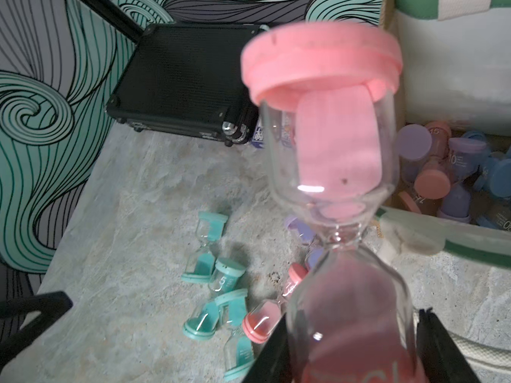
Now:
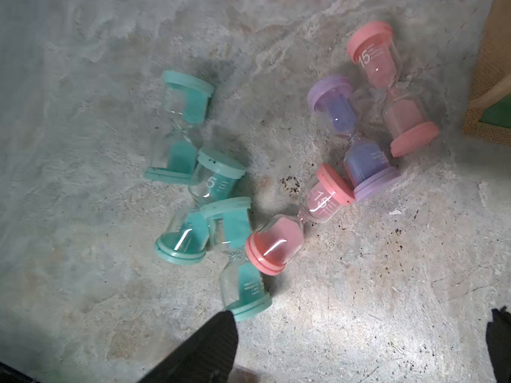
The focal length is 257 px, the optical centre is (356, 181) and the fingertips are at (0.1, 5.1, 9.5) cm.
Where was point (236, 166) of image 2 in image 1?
[239, 268]
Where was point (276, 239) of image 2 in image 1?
[262, 316]
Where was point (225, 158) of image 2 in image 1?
[232, 263]
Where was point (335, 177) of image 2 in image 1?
[299, 271]
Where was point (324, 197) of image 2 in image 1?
[292, 285]
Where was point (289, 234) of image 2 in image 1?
[271, 313]
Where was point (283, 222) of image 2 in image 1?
[267, 304]
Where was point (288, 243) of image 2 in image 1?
[270, 319]
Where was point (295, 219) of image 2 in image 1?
[275, 302]
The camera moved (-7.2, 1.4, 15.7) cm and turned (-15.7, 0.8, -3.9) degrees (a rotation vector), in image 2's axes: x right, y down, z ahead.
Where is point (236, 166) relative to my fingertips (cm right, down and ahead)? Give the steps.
Same point in image 1: (239, 268)
Lens distortion: small, but non-square pixels can throw off triangulation
Depth by eye ≈ 25.2 cm
Right of the camera ≈ -11.8 cm
Down from the camera ≈ -1.3 cm
Offset = (right, down, depth) - fingertips = (-11.8, -1.3, 25.2) - (0.1, 5.1, 9.5) = (-11.9, -6.4, 15.7) cm
Between the fingers? no
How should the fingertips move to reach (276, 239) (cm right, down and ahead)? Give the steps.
Same point in image 1: (262, 316)
Lens distortion: small
With the camera's turn undone = (262, 316) rotated by (15.7, -0.8, 3.9) degrees = (261, 230)
Parallax in x = 261 - 276 = -15 px
Pixels from centre = 261 - 356 = -95 px
Depth = (focal length × move right - pixels from centre × move ahead) / parallax = (257 × (-7.2) - (-95) × 15.7) / (-15) = (-1850.4 - (-1491.5)) / (-15) = -358.9 / (-15) = 23.9 cm
Right of the camera ≈ -7.5 cm
Down from the camera ≈ 5.1 cm
Offset = (right, down, depth) - fingertips = (-7.5, 5.1, 23.9) - (0.1, 5.1, 9.5) = (-7.6, 0.0, 14.4) cm
Between the fingers? no
